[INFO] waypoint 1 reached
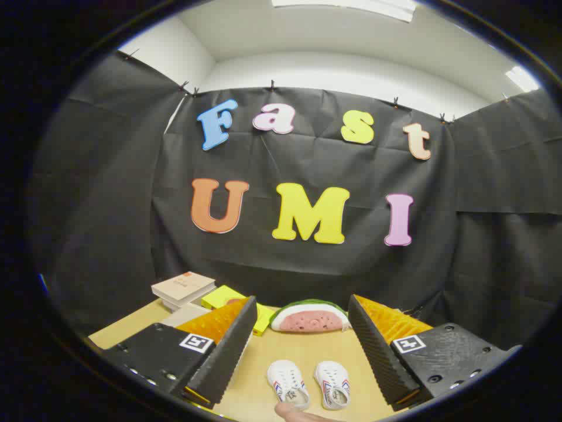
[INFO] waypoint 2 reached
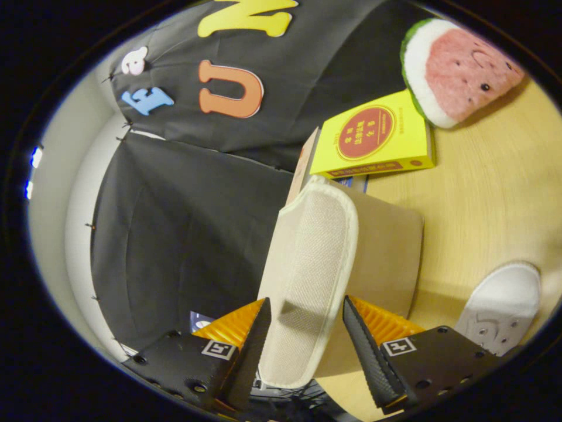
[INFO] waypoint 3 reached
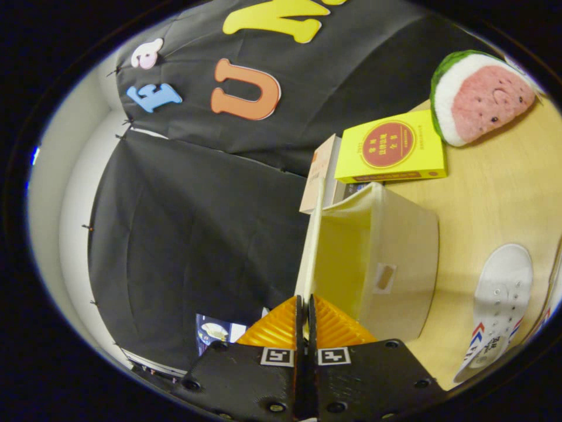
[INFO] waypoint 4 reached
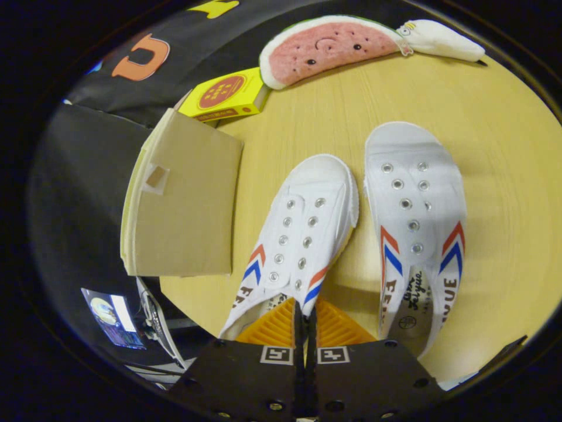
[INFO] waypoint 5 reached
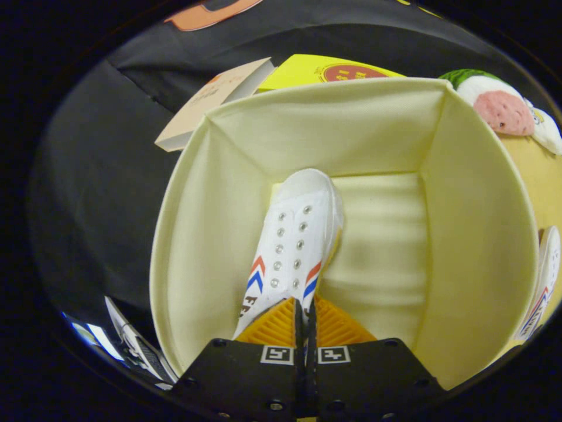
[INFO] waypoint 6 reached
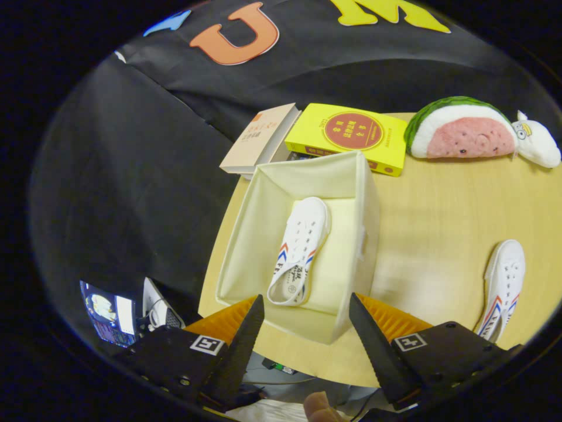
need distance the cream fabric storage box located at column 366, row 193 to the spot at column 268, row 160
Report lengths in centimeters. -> 29.6 cm
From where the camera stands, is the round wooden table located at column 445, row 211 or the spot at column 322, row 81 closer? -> the round wooden table located at column 445, row 211
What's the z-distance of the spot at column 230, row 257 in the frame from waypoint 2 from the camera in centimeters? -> 100.5 cm
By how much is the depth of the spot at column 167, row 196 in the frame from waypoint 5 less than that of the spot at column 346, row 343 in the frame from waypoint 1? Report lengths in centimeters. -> 34.4 cm
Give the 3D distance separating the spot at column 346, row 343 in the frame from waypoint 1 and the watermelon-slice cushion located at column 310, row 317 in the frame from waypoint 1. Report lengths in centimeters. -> 17.0 cm
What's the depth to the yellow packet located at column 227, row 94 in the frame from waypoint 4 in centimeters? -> 34.0 cm
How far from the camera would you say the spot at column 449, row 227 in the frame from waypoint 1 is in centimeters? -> 74.0 cm
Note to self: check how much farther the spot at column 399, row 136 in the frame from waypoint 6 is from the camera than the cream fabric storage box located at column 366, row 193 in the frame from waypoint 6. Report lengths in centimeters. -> 12.3 cm
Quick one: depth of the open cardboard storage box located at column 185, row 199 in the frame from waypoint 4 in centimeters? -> 23.7 cm
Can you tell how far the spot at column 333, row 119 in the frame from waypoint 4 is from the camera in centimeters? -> 21.7 cm
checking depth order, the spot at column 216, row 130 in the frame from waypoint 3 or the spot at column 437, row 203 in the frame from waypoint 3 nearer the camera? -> the spot at column 437, row 203 in the frame from waypoint 3
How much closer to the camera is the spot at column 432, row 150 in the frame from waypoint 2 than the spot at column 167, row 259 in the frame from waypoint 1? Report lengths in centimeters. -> 72.5 cm
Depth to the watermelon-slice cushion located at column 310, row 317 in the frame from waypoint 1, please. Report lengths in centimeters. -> 54.7 cm
